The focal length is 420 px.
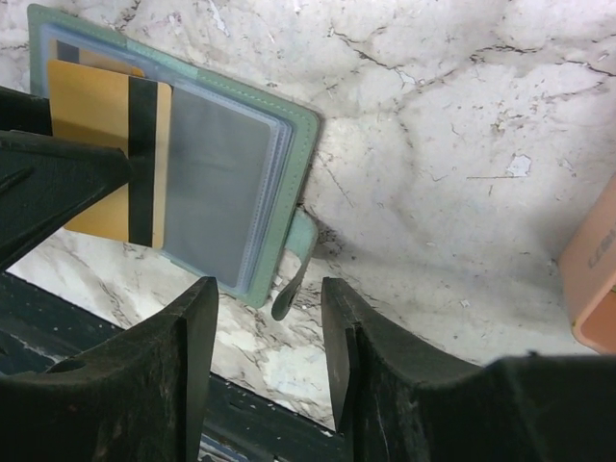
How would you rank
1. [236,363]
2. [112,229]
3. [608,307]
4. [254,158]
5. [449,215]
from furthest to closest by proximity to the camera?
[236,363]
[112,229]
[254,158]
[449,215]
[608,307]

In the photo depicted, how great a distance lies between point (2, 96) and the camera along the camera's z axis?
0.172m

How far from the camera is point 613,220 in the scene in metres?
0.120

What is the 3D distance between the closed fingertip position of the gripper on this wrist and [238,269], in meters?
0.065

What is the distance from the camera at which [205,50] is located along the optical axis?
176mm

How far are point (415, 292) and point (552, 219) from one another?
59 millimetres

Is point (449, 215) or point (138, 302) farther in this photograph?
point (138, 302)

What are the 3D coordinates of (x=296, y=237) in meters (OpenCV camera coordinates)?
(-0.005, 0.003, 0.191)

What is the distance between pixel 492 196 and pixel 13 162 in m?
0.173

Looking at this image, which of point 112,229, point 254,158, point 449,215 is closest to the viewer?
point 449,215

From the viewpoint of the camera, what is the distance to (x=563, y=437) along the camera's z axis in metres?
0.031

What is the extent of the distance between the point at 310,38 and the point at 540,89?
0.265 ft

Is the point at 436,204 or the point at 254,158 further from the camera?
the point at 254,158

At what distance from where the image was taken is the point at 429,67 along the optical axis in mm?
145

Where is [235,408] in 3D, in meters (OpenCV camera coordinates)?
(-0.046, 0.112, 0.261)

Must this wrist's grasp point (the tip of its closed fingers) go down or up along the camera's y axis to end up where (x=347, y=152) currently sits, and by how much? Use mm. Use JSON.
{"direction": "up", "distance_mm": 51}

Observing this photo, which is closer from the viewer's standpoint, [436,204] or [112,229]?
[436,204]

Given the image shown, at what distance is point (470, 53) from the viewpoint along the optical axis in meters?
0.138

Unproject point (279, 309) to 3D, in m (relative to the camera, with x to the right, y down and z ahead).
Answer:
(-0.014, 0.039, 0.210)

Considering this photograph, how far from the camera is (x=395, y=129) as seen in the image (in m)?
0.157

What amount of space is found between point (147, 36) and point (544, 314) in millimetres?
202

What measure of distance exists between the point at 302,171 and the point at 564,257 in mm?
102

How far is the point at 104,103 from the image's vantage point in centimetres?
17.6

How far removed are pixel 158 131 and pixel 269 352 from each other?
129 millimetres

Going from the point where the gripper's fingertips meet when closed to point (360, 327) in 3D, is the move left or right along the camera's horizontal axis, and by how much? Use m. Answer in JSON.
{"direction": "right", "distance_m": 0.025}

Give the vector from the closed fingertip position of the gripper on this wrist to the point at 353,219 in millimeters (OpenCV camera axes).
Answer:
(33, -24, 29)

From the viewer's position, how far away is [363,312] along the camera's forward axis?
0.106 meters
